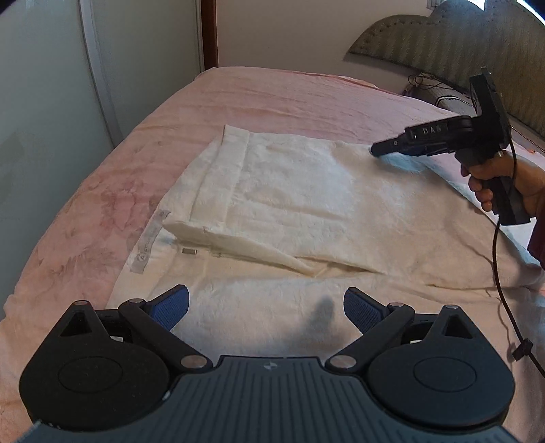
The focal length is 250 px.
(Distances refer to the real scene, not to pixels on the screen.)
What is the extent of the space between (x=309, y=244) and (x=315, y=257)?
0.046ft

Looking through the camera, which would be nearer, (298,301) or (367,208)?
(298,301)

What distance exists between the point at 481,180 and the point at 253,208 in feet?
0.88

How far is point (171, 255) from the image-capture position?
20.9cm

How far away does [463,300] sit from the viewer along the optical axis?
0.19m

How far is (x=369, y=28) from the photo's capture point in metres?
0.92

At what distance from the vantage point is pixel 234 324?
0.17m

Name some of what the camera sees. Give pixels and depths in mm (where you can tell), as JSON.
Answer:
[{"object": "padded headboard", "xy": [453, 37]}, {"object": "bed", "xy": [293, 92], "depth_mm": 460}, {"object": "white pants", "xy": [307, 218], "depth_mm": 235}, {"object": "little metal clasp", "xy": [189, 251], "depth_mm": 210}, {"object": "white label", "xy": [148, 242], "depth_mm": 216}]

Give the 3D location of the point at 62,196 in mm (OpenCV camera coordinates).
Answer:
(-558, -92, 522)

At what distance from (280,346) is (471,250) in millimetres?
226

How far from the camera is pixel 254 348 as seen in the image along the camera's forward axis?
16.0 cm

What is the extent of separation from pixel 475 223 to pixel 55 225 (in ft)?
1.64

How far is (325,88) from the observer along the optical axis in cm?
49.0

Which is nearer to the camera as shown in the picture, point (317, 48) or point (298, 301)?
point (298, 301)

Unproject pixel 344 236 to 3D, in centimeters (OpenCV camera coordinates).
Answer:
(6.7, 0.6, 22.2)

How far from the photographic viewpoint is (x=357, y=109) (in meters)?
0.44

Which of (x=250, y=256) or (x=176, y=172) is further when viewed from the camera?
(x=176, y=172)

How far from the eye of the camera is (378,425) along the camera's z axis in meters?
0.04
